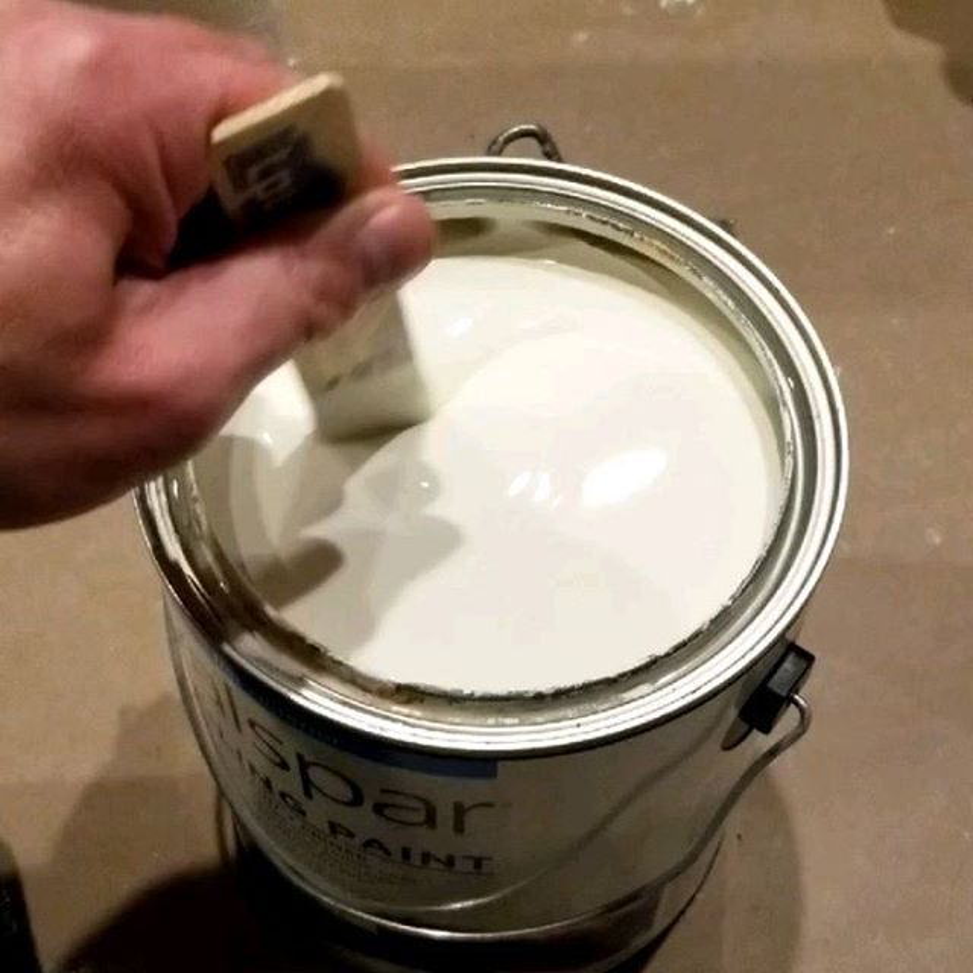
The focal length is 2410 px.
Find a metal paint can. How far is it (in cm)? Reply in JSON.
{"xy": [516, 765], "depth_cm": 56.9}
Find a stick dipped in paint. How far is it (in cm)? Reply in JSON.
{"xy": [291, 186], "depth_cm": 53.1}
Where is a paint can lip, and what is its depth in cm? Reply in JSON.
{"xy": [593, 698], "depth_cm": 56.8}
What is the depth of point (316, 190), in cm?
53.7
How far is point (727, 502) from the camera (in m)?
0.617
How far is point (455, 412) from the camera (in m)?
0.633
